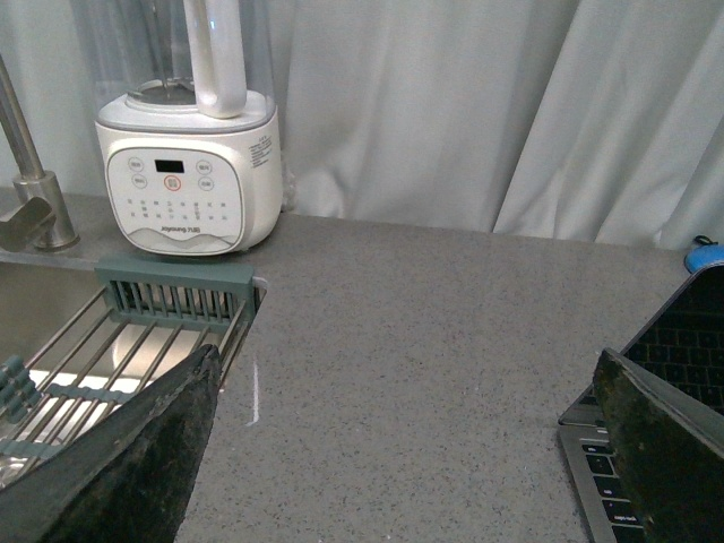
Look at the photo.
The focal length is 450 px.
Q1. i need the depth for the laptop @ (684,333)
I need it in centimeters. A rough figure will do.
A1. I'd estimate 27 centimeters.

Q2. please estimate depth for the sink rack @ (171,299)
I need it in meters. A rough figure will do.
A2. Looks like 0.59 meters.

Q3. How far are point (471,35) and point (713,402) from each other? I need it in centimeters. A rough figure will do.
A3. ~47 centimeters

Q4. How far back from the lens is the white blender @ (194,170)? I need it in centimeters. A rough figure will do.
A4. It's 49 centimeters away.

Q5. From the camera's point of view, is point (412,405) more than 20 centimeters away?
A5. yes

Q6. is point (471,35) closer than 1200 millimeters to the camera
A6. yes

